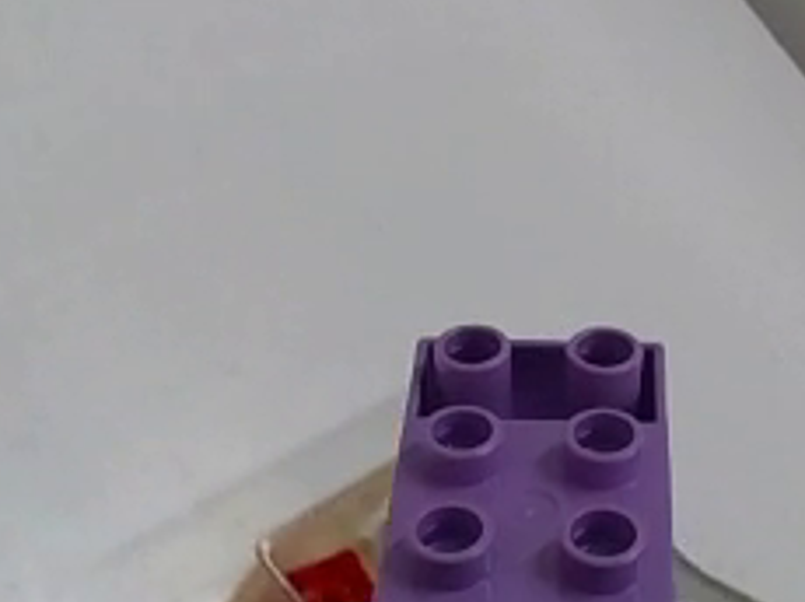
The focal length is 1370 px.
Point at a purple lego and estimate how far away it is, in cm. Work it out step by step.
Pixel: (526, 589)
Opposite edges: (386, 553), (670, 553)
Apparent size = 670 - 386 = 284 px
True size: about 3.1 cm
Depth = focal length * true size / apparent size = 1370 * 3.1 / 284 = 15.0 cm
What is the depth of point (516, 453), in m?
0.163
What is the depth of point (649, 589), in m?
0.146
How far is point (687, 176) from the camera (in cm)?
70.3
